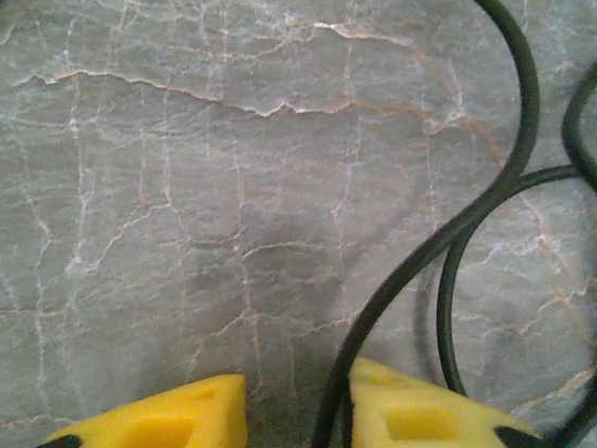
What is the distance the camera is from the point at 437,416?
0.233ft

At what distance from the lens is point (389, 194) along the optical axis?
0.327 ft

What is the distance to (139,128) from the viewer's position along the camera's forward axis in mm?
96

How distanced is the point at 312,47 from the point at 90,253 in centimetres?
7.0

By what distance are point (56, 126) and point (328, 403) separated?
0.087 metres

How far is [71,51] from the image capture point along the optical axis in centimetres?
9.6

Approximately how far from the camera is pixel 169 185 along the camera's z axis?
0.312ft

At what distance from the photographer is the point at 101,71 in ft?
0.315

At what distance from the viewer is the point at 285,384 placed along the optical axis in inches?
3.69

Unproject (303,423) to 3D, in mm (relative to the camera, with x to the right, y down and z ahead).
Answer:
(1, 45, 94)

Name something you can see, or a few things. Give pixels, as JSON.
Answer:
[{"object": "black cable", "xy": [523, 149]}]

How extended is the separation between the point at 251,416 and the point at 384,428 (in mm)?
39

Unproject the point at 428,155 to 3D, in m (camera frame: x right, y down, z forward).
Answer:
(0.031, -0.016, 0.101)

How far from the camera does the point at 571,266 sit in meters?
0.102
